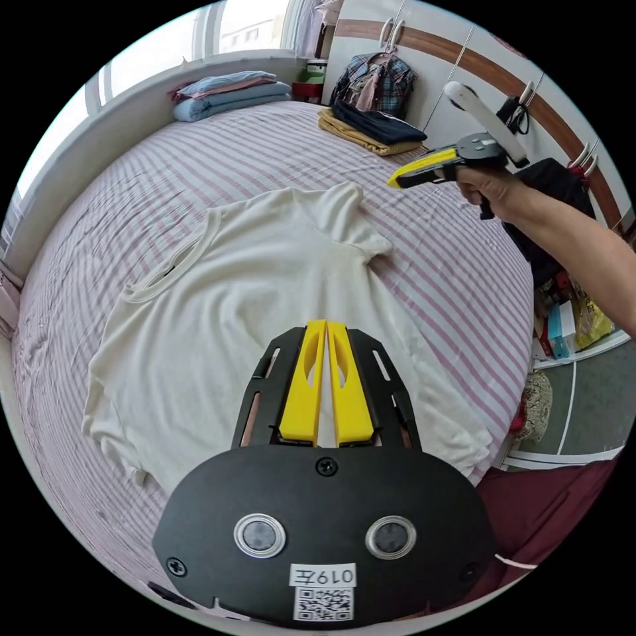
The segment joining the surface at (x=367, y=156) and the surface at (x=479, y=325) has a length of 62 cm.
The surface at (x=479, y=325) lies at roughly 33 cm from the camera.
The real-world distance between the surface at (x=456, y=244) and the surface at (x=467, y=451) is approximately 48 cm.
Of the surface at (x=456, y=244) and the surface at (x=201, y=210), the more remote from the camera is the surface at (x=456, y=244).
Looking through the camera, the surface at (x=467, y=451) is about 23 cm away.
The depth of the surface at (x=483, y=373) is 29 cm.
